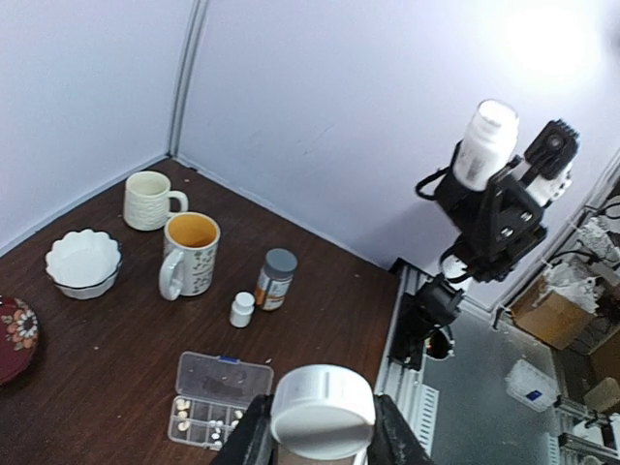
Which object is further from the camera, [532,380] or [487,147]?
[532,380]

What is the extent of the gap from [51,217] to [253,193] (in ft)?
1.71

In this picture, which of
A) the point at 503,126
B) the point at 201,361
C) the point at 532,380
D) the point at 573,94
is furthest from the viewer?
the point at 532,380

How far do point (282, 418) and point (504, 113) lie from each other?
192mm

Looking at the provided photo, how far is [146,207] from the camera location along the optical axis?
565 mm

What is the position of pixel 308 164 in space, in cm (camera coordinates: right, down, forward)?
(-2.6, -19.0, 77.8)

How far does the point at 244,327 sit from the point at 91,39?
0.61m

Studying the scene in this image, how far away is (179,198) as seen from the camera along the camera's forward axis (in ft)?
1.99

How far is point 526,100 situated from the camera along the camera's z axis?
53.8cm

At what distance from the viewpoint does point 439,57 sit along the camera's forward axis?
0.56 meters

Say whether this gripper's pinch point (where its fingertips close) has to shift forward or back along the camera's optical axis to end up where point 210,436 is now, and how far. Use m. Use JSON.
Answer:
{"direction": "forward", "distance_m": 0.271}

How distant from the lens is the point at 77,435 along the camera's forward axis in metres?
0.29

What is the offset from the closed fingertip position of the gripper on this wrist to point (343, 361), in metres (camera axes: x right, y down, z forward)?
(0.041, 0.154, 0.448)

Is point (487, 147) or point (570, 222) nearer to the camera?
point (487, 147)

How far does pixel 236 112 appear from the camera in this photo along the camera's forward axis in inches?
30.19

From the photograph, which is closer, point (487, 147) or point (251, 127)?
point (487, 147)

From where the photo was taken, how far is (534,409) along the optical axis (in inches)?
22.55

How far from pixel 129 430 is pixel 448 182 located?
0.47 metres

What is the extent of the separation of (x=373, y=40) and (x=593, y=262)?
2.401 ft

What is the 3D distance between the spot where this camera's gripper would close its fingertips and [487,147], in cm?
16.9

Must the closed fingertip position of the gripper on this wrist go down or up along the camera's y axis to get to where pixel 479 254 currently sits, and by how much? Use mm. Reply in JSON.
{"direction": "up", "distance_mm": 43}

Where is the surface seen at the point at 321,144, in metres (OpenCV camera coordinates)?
(0.005, -0.229, 0.743)

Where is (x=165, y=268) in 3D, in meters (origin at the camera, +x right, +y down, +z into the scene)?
(-0.222, 0.038, 0.435)

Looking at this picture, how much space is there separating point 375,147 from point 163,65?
21.83 inches

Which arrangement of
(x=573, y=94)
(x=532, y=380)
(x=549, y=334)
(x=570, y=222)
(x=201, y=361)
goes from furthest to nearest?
(x=549, y=334) → (x=570, y=222) → (x=532, y=380) → (x=573, y=94) → (x=201, y=361)

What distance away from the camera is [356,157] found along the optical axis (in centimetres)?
73.2

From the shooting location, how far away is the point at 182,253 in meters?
0.45
